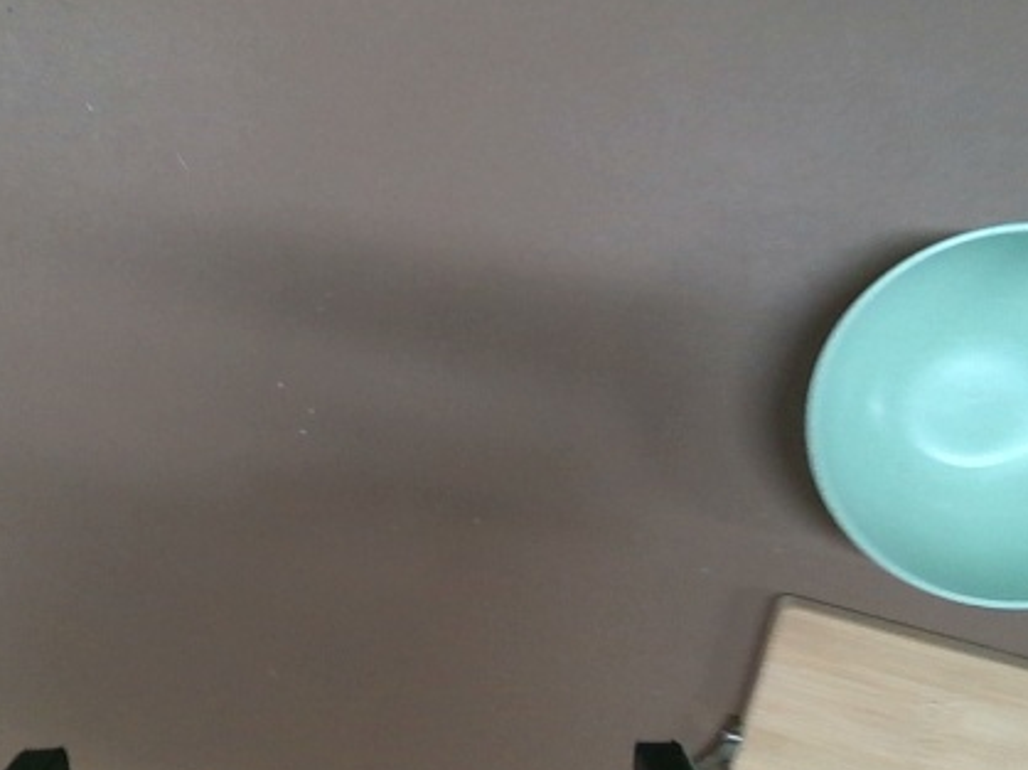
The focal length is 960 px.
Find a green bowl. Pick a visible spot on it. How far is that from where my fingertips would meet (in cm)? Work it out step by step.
Where the fingertips would meet: pixel (356, 758), depth ~ 16.4 cm
Green bowl: pixel (1007, 394), depth ~ 36.2 cm
Ahead = object depth - fingertip depth = 36.2 - 16.4 = 19.8 cm
Right of the fingertips ~ 23.6 cm
Down from the fingertips ~ -6.6 cm
Straight-line distance = sqrt(ahead**2 + right**2 + down**2) = sqrt(19.8**2 + 23.6**2 + (-6.6)**2) = 31.5 cm
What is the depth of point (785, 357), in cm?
39.1
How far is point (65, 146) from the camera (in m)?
0.466
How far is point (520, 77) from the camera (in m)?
0.402
